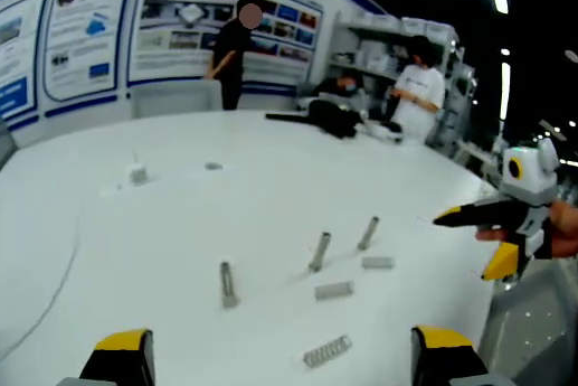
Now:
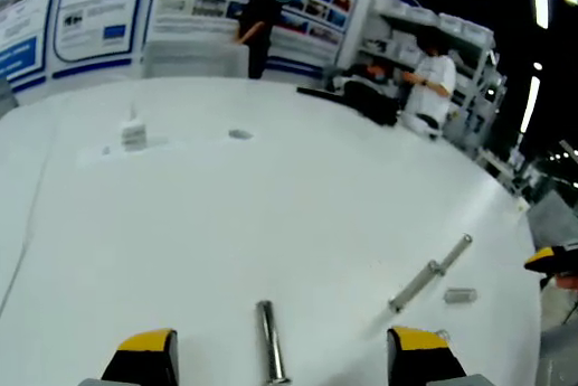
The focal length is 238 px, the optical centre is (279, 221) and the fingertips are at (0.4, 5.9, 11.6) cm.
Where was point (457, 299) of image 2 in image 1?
[374, 265]
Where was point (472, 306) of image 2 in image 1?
[391, 271]
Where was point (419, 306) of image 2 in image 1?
[337, 269]
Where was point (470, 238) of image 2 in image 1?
[377, 219]
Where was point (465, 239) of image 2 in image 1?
[374, 219]
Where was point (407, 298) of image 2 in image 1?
[321, 261]
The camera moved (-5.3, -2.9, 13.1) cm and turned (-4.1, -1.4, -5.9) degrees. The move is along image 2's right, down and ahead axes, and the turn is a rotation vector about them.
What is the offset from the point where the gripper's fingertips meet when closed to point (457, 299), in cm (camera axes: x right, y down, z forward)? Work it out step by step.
In image 1: (374, 265)
Lens distortion: too large to triangulate
Estimated depth ≈ 19.6 cm
Right of the camera ≈ 19.6 cm
Down from the camera ≈ 8.5 cm
From the fingertips = (right, down, depth) - fingertips = (19.6, 8.5, 19.6) - (0.4, 5.9, 11.6) = (19.2, 2.6, 8.0) cm
If I closed now, would that point be between the fingertips? no
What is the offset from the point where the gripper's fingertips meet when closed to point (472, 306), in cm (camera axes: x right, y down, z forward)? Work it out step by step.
In image 1: (391, 271)
Lens distortion: too large to triangulate
Estimated depth ≈ 20.4 cm
Right of the camera ≈ 23.5 cm
Down from the camera ≈ 10.3 cm
From the fingertips = (right, down, depth) - fingertips = (23.5, 10.3, 20.4) - (0.4, 5.9, 11.6) = (23.1, 4.4, 8.8) cm
If I closed now, would that point be between the fingertips? no
